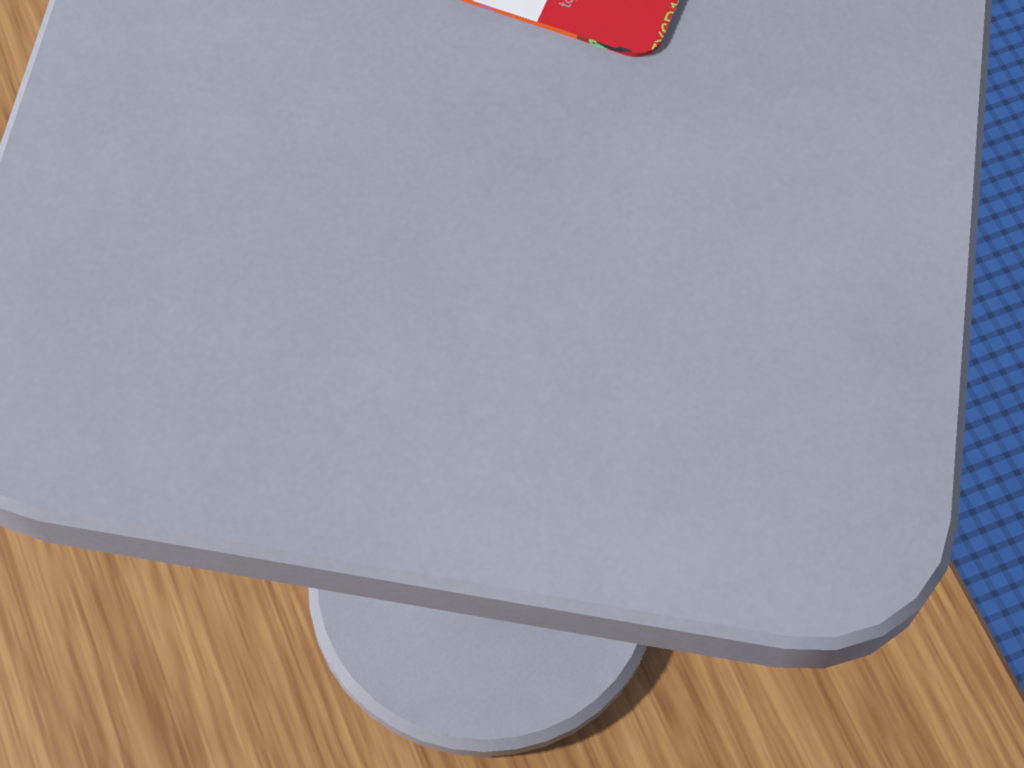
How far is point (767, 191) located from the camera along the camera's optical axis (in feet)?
0.679

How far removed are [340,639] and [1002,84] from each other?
1107 millimetres

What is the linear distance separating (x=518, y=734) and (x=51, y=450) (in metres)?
0.213

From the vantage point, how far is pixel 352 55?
21.3 centimetres

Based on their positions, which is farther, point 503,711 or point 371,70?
point 503,711

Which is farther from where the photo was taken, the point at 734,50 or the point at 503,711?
the point at 503,711

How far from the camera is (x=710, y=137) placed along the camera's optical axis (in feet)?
0.689

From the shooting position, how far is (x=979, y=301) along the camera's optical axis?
1.309 m

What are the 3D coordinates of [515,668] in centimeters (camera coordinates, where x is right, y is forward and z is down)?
(0.1, 39.3, 5.9)

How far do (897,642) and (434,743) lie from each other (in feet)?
0.338

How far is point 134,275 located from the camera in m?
0.199

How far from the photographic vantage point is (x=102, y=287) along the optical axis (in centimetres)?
19.8

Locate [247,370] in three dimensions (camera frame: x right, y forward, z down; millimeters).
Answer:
(-27, 195, -1)

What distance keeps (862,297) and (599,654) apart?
205 millimetres

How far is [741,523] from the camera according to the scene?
7.47 inches

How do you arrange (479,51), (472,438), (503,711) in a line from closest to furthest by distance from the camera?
1. (472,438)
2. (479,51)
3. (503,711)

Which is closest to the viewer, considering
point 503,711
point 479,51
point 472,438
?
point 472,438

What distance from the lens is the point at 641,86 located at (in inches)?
8.37

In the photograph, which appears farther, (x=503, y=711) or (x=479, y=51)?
(x=503, y=711)

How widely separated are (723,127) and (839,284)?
23 mm

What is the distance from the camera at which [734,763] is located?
39.4 cm

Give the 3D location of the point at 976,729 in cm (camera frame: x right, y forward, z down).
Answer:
(9.9, 40.0, 7.3)

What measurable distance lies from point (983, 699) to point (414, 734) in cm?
12.2
